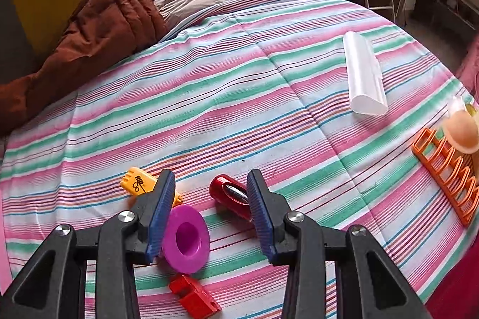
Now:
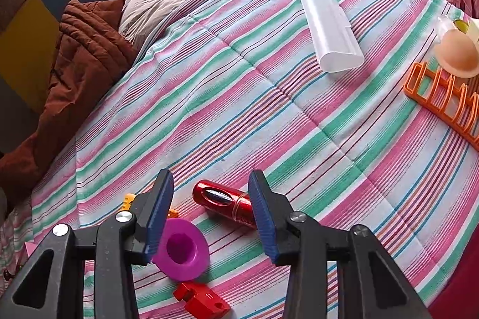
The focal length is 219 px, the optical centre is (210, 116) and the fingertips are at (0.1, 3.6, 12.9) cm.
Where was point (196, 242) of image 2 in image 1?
[201, 236]
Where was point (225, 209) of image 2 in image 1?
[241, 208]
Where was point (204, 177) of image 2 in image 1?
[222, 172]
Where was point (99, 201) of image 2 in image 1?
[90, 166]
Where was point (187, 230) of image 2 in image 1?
[196, 221]
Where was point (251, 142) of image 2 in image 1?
[275, 151]
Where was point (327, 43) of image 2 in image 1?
[361, 86]
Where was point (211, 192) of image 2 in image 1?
[231, 188]
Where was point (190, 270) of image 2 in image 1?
[191, 262]
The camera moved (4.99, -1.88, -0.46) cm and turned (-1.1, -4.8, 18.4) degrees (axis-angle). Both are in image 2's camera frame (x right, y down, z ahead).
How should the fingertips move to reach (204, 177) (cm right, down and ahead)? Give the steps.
Match in image 1: (222, 172)
Lens distortion: small
With the camera's turn undone = (222, 172) rotated by (1.1, 4.8, -18.4) degrees = (257, 159)
Disparity in x = 257 - 204 = 53 px
Pixels from centre = 257 - 210 = 47 px
Depth = (focal length × move right - pixels from centre × move ahead) / disparity = (219 × 4.99 - 47 × (-0.46)) / 53 = (1092.81 - (-21.62)) / 53 = 1114.43 / 53 = 21.0 cm
Right of the camera ≈ -0.6 cm
Down from the camera ≈ 6.0 cm
Offset = (right, down, depth) - fingertips = (-0.6, 6.0, 21.0) - (0.1, 3.6, 12.9) = (-0.7, 2.4, 8.1) cm
Between the fingers? no
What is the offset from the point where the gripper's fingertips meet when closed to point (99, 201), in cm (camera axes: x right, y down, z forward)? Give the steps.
Match in image 1: (90, 166)
Lens distortion: too large to triangulate
Depth ≈ 26.4 cm
Right of the camera ≈ -15.6 cm
Down from the camera ≈ 12.0 cm
Offset = (right, down, depth) - fingertips = (-15.6, 12.0, 26.4) - (0.1, 3.6, 12.9) = (-15.7, 8.4, 13.5) cm
Between the fingers? no
